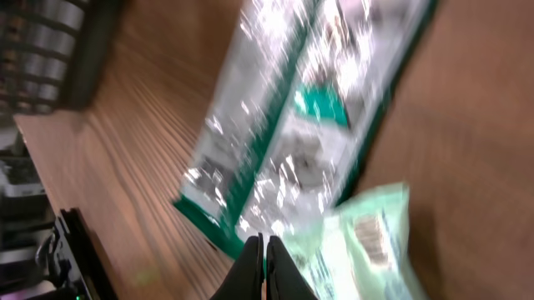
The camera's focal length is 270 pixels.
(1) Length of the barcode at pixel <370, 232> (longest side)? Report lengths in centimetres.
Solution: Somewhere around 2.9 centimetres.
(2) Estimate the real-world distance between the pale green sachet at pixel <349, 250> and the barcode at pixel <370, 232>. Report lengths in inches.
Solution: I'd say 0.7 inches.
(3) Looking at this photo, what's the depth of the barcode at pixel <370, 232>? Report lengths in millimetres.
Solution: Its depth is about 156 millimetres.
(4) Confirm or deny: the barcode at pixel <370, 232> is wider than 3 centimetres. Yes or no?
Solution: No
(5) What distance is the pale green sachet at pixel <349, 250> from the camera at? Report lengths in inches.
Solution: It's about 6.4 inches away.
